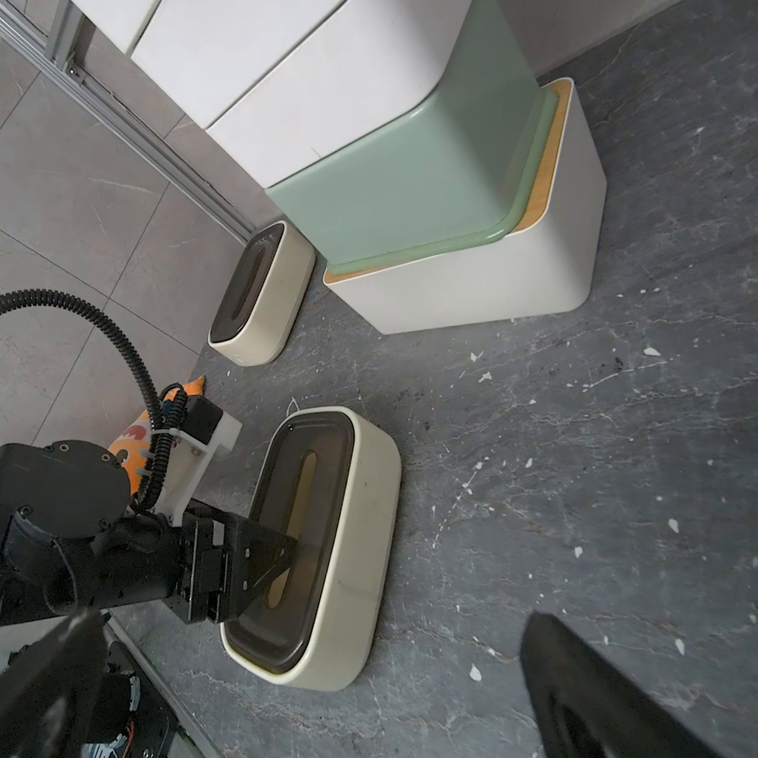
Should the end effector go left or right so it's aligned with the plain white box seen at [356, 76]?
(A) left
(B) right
(B) right
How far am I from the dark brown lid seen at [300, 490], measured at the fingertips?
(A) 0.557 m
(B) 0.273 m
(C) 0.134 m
(B) 0.273 m
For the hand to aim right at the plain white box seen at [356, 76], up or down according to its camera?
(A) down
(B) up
(B) up
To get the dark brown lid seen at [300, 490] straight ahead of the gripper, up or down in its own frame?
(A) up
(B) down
(B) down
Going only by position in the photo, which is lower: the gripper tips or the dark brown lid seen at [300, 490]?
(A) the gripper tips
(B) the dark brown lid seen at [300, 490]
(A) the gripper tips
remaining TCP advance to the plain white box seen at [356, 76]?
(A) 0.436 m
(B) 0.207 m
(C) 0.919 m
(B) 0.207 m
